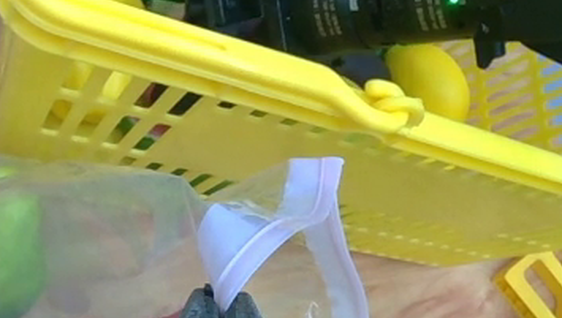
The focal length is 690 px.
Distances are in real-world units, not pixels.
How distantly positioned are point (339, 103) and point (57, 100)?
118 millimetres

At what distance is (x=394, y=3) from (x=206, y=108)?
0.412 ft

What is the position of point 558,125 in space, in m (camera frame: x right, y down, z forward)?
(0.209, -0.024, 0.540)

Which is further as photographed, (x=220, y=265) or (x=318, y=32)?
(x=318, y=32)

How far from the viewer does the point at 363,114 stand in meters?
0.26

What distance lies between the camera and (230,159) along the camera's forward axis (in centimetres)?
33.2

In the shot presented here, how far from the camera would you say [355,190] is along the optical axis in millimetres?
367

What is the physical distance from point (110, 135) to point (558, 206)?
230 mm

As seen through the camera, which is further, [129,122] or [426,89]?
[426,89]

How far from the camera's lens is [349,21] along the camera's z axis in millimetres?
369

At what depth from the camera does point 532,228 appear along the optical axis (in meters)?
0.41

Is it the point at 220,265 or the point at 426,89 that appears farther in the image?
the point at 426,89

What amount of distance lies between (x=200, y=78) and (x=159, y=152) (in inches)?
4.06

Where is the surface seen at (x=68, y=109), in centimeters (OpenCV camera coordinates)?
(-9.2, -2.1, 29.2)

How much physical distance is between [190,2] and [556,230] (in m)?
0.25

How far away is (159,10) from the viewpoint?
478 millimetres

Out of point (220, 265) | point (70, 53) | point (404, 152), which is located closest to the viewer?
point (220, 265)

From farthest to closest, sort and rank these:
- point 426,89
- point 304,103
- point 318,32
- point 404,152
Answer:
point 426,89 > point 318,32 > point 404,152 > point 304,103

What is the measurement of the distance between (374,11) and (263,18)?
65mm

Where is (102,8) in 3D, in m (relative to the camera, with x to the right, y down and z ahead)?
(-0.055, -0.046, 0.212)

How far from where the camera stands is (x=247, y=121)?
28.6cm

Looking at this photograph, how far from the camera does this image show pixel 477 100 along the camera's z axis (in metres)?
0.61

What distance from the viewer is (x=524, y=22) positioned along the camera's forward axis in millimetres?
317
